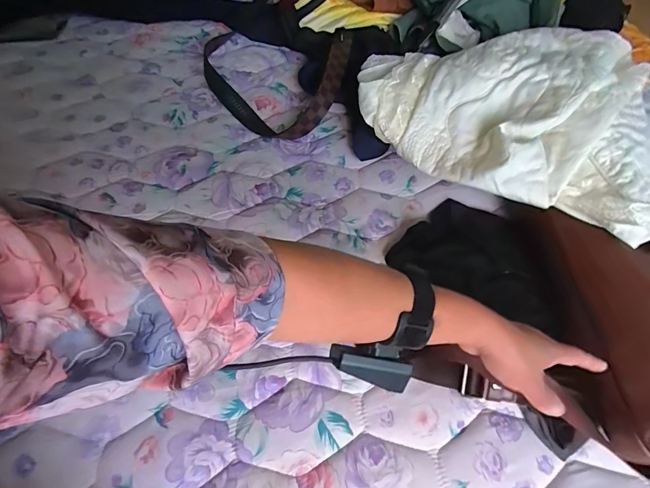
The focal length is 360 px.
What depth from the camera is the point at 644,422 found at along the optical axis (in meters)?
0.354

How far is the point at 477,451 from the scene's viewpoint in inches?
16.69

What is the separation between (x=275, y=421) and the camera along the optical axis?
42.7 cm

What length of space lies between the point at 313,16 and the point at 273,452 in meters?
0.692

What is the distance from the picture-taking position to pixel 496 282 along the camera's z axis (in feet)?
1.607

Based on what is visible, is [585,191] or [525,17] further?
[525,17]

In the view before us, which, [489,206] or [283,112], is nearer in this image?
[489,206]

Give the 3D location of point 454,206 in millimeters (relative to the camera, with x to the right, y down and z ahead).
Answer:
(204, -59, 572)

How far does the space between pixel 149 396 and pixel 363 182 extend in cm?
42.3

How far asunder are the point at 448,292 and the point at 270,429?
0.263 meters

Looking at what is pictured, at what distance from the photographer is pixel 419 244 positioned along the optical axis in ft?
1.644

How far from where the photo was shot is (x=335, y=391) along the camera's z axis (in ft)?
1.476

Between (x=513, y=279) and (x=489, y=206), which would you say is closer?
(x=513, y=279)

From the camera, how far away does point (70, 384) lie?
0.164 meters

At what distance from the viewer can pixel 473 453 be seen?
423 millimetres

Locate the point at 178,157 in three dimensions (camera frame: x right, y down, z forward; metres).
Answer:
(-0.243, -0.145, 0.592)

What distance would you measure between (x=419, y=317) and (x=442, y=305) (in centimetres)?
2.3

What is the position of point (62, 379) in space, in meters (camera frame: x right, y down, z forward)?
(-0.113, 0.058, 0.157)

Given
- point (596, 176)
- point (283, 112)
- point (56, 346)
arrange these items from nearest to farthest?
point (56, 346) → point (596, 176) → point (283, 112)

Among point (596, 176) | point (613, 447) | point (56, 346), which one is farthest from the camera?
point (596, 176)

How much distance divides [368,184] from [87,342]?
0.491 meters

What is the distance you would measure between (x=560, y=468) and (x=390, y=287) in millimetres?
336

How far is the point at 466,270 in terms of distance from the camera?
0.492m
